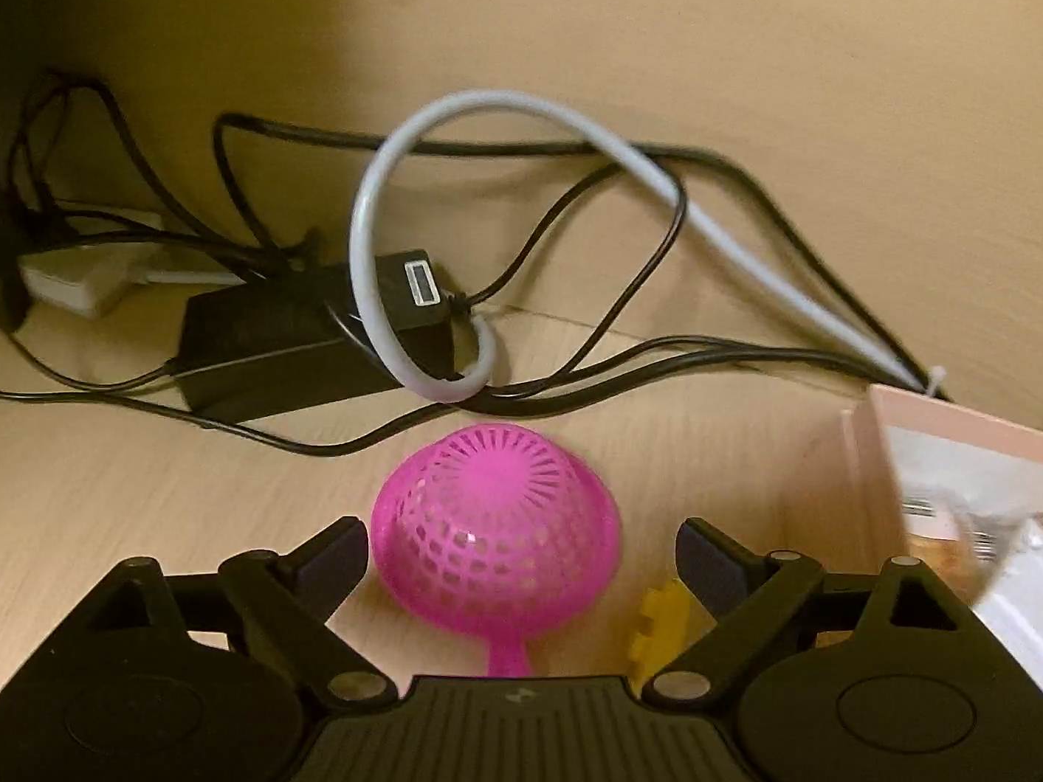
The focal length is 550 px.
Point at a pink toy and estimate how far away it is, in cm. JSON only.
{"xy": [494, 534], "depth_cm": 15.8}
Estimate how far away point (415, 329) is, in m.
0.208
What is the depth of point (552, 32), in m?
0.164
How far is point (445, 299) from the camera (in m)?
0.222
